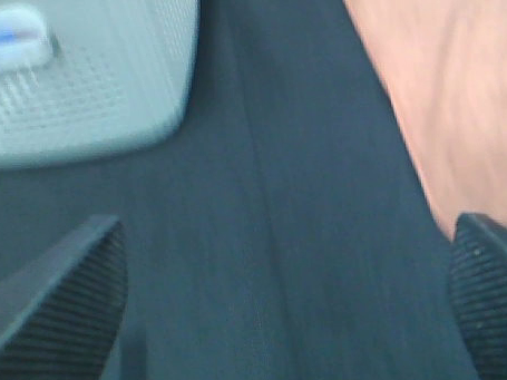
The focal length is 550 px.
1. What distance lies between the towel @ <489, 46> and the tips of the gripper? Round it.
45 centimeters.
